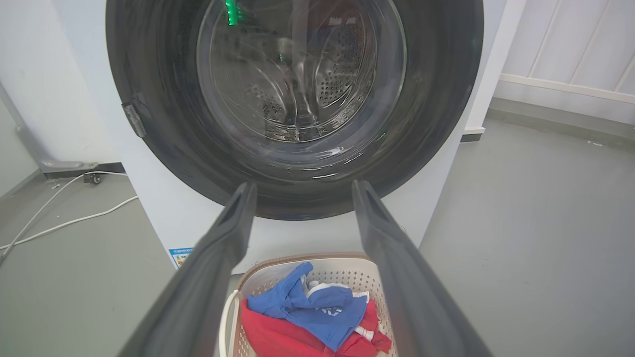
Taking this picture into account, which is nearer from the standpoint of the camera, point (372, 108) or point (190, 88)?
point (190, 88)

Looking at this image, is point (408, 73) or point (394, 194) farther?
point (394, 194)

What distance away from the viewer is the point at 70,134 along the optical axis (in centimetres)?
90.0

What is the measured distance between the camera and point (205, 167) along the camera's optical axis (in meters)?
0.382

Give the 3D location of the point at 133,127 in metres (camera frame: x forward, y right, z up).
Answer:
(0.329, -0.246, 0.060)

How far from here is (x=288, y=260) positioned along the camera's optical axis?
1.593ft

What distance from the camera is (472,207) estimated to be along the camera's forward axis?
832 millimetres

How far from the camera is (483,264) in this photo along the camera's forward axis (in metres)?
0.648

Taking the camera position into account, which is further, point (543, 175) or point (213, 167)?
point (543, 175)

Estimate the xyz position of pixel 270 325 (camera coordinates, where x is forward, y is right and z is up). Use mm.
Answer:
(386, -70, -245)

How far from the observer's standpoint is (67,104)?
84.0 centimetres

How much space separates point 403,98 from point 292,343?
0.416 m

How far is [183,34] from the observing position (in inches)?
12.19

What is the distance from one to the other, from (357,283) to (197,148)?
41.8cm

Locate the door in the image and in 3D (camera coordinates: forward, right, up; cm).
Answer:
(163, 124), at (34.0, -21.1, 6.6)

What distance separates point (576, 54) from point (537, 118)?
0.392 meters

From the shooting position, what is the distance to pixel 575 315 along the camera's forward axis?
1.712ft

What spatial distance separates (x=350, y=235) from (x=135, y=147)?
45.2 cm
